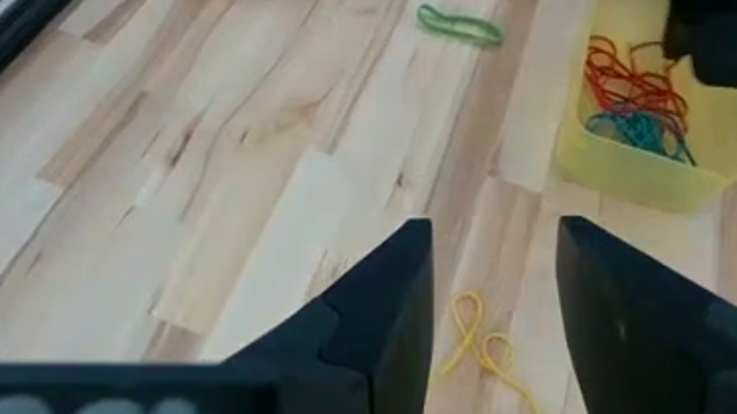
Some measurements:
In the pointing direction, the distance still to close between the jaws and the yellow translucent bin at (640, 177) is 34 cm.
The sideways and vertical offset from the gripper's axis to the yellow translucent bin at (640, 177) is 13 cm to the right and 14 cm down.
